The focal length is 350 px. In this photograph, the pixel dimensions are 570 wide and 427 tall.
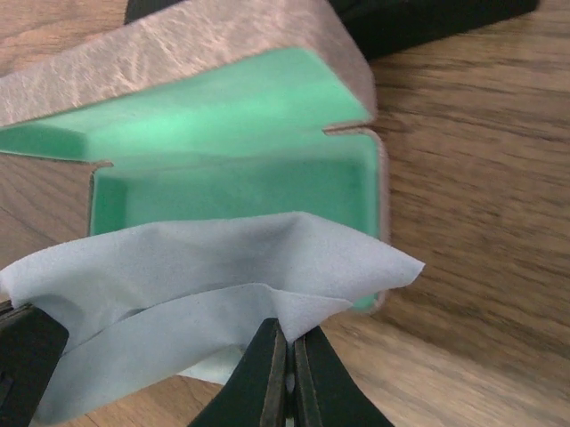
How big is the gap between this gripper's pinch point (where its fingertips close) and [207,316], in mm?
28

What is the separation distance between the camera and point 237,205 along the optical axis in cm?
16.8

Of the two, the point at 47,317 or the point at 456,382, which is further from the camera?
the point at 456,382

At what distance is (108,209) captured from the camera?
0.647ft

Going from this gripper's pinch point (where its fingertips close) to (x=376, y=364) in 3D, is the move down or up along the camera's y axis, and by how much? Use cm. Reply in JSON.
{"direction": "down", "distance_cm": 2.4}

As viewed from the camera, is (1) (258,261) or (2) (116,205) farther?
(2) (116,205)

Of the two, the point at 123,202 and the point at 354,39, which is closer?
the point at 354,39

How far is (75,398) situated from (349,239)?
95 mm

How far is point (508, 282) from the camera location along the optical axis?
0.12 meters

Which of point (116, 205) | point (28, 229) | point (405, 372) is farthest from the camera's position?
point (28, 229)

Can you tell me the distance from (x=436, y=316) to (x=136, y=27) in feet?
0.42

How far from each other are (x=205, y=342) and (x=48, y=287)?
1.86 inches

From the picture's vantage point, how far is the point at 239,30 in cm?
6.9

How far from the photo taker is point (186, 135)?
152 mm

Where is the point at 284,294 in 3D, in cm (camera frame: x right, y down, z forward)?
(0.0, 2.2, 9.5)

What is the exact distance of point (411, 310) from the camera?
12.9 cm

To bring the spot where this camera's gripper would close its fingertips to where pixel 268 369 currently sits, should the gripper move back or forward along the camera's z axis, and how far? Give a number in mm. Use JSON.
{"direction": "back", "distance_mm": 29}

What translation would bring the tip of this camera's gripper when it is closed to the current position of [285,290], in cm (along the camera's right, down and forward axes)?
(-0.1, -1.3, 0.3)

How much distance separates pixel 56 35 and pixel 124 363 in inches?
10.02

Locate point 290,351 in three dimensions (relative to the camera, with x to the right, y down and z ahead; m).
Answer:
(0.002, 0.033, 0.081)

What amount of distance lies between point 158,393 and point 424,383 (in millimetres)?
137

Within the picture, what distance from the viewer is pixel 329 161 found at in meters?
0.14

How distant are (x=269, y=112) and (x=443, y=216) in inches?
2.92

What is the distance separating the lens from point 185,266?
11.1cm

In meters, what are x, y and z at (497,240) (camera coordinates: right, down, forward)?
(0.073, 0.009, 0.118)

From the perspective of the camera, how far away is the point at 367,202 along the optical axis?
13.4 centimetres

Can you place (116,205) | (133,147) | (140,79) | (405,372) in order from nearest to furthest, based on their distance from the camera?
(140,79) → (405,372) → (133,147) → (116,205)
